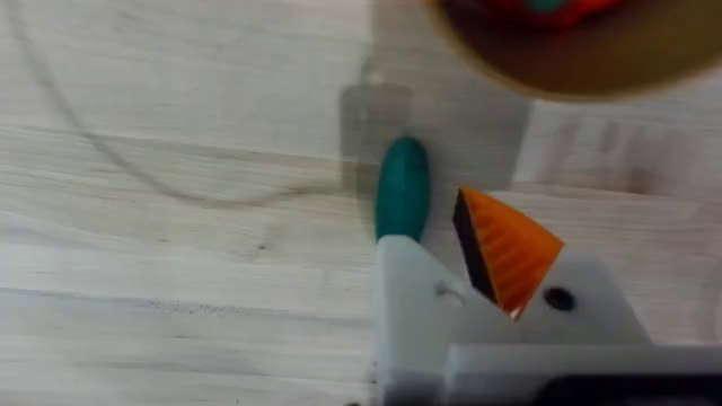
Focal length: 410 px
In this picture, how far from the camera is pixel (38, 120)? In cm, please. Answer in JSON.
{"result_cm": 23.5}
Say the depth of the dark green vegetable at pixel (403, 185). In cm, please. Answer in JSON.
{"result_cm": 22.9}
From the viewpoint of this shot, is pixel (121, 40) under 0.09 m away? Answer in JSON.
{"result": false}
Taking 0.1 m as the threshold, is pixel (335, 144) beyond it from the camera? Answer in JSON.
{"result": true}
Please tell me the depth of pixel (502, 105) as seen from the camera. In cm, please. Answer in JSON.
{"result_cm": 23.6}
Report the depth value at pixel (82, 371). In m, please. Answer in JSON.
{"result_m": 0.320}
